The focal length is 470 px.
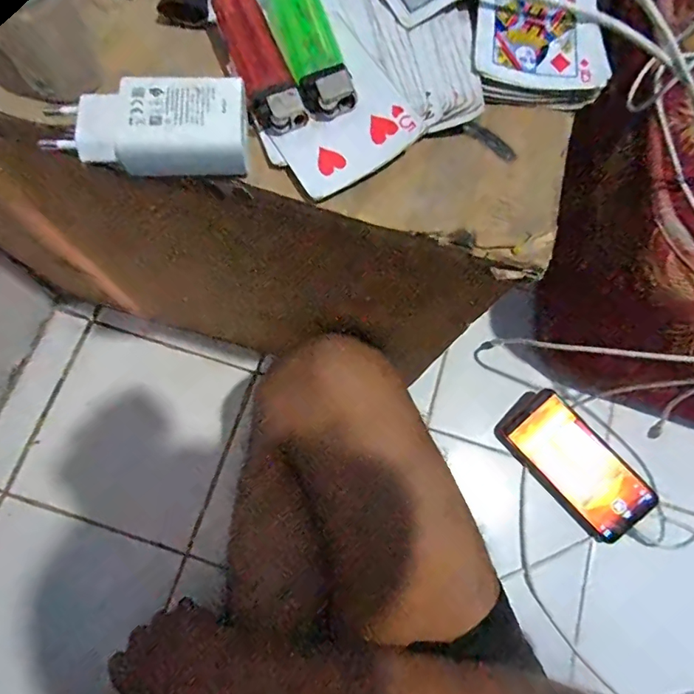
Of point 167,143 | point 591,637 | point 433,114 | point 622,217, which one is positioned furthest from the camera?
point 591,637

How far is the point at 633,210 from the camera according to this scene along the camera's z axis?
37.4 cm

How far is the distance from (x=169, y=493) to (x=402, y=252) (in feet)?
1.21

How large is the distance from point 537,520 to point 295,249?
39.7 centimetres

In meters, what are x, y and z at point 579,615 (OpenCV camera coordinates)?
(0.241, 0.278, 0.486)

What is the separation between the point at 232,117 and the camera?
200 millimetres

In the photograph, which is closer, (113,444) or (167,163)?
(167,163)

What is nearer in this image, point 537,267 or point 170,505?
point 537,267

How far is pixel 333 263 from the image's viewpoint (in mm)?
522

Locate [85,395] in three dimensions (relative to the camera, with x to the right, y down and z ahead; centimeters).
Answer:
(-29.6, 5.5, 53.0)

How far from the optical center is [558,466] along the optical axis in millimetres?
510

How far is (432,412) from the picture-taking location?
0.54m

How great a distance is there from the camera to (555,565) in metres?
0.50

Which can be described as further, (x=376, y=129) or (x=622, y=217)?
(x=622, y=217)

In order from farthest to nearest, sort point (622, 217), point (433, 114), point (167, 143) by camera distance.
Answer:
point (622, 217)
point (433, 114)
point (167, 143)

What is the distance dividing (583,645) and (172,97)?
23.07 inches

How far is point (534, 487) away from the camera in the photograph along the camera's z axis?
1.711 feet

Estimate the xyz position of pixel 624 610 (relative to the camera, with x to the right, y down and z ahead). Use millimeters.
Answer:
(290, 276, 490)

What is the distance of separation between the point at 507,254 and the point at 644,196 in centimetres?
24.3

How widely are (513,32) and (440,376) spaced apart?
0.37 m

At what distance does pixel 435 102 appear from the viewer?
0.22 meters

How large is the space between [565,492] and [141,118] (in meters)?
0.52

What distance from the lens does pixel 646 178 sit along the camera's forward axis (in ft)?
1.25
